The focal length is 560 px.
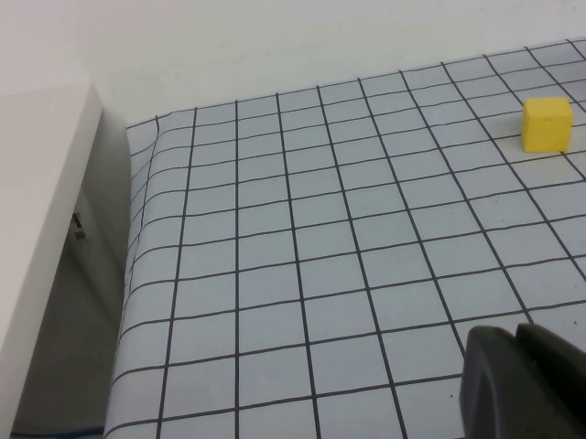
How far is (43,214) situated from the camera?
0.496 m

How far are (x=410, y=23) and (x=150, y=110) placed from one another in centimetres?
34.5

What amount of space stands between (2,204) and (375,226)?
1.122 ft

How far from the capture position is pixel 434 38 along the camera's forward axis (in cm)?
70.1

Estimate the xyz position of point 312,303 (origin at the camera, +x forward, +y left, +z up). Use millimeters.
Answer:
(434, -14, -61)

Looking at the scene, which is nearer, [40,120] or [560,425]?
[560,425]

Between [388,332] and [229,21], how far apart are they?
437 mm

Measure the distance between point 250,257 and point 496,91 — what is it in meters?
0.367

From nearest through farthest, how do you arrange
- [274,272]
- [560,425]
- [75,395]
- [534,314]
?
1. [560,425]
2. [534,314]
3. [274,272]
4. [75,395]

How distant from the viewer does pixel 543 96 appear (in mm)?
627

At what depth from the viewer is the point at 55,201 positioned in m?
0.521

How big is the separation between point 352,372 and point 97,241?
51.6cm

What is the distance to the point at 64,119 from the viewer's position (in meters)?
0.635

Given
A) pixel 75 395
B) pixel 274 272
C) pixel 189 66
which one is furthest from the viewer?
pixel 75 395

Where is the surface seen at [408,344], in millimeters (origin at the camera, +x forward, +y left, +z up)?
(393, -80, -84)

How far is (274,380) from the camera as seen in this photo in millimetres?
385

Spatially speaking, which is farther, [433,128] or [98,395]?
[98,395]

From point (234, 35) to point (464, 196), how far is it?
34.6 centimetres

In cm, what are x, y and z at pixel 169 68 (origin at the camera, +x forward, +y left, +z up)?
(69.3, 15.5, 19.4)

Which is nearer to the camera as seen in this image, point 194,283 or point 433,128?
point 194,283

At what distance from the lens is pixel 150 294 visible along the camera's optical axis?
18.42 inches

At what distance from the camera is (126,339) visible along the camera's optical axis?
436mm

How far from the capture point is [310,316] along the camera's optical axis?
0.424m
